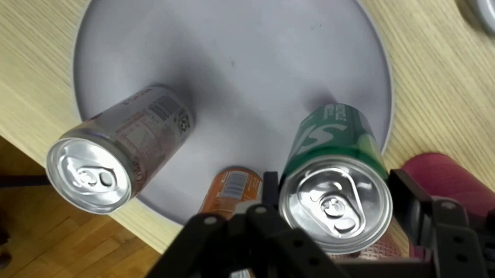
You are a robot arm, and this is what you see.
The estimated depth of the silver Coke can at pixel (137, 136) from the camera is 8.0 inches.
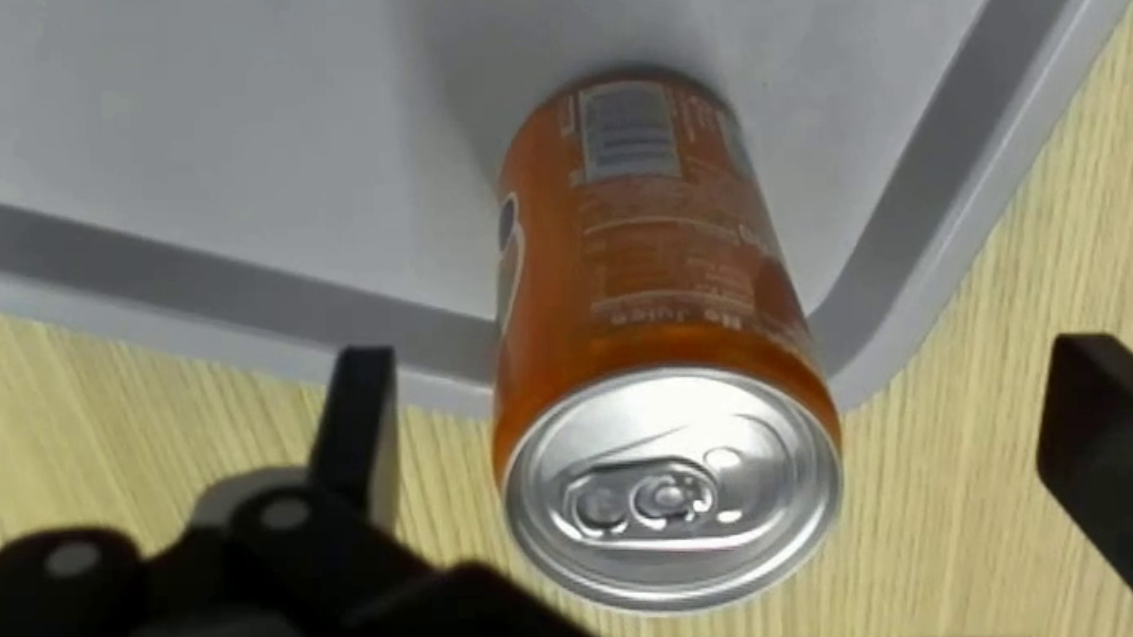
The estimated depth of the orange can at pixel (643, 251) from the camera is 8.1 inches.
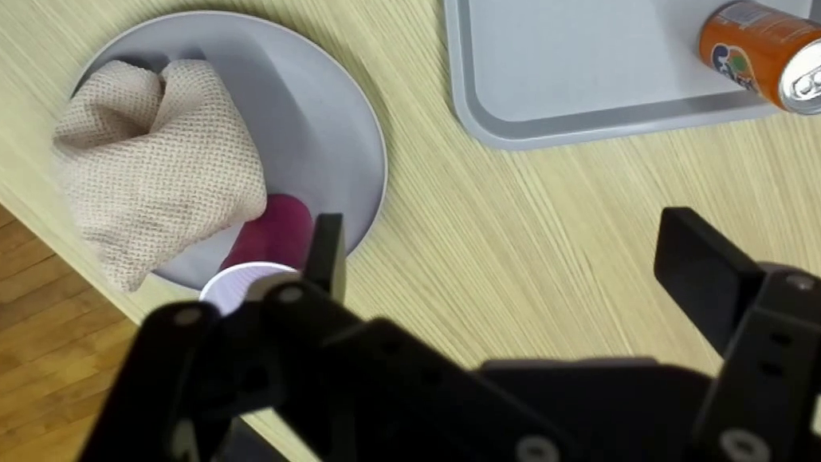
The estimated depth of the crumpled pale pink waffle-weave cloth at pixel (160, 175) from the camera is 15.9 inches.
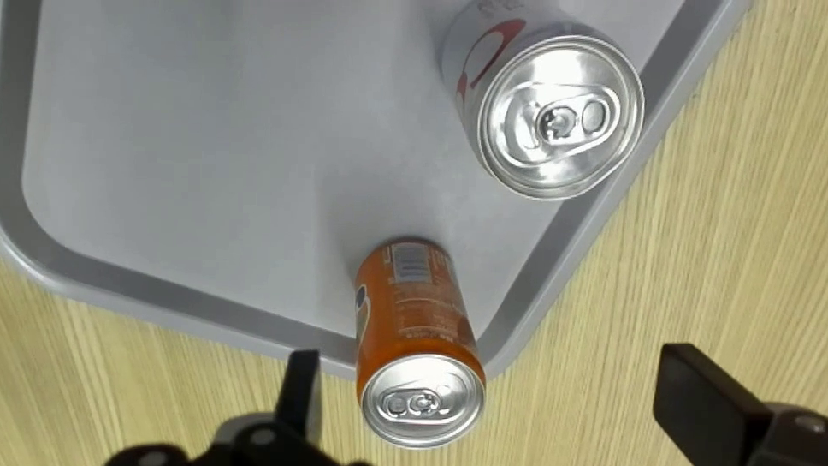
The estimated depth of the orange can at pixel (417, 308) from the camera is 11.2 inches.
